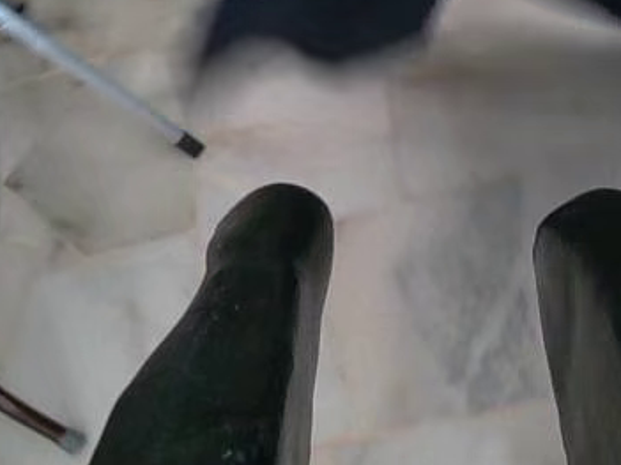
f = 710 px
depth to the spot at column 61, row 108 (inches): 40.9
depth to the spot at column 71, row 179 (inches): 39.0
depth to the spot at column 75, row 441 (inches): 34.0
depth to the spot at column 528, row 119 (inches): 31.1
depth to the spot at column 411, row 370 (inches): 29.6
